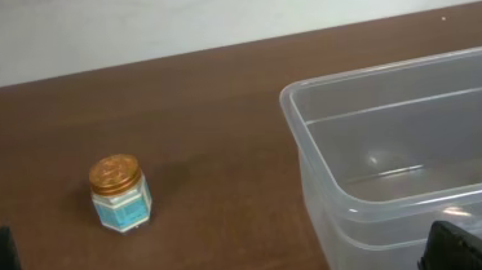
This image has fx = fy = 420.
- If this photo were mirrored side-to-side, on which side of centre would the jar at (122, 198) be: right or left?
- Right.
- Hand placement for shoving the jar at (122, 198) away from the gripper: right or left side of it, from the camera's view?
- Right.
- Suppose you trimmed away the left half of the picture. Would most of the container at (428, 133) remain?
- Yes.
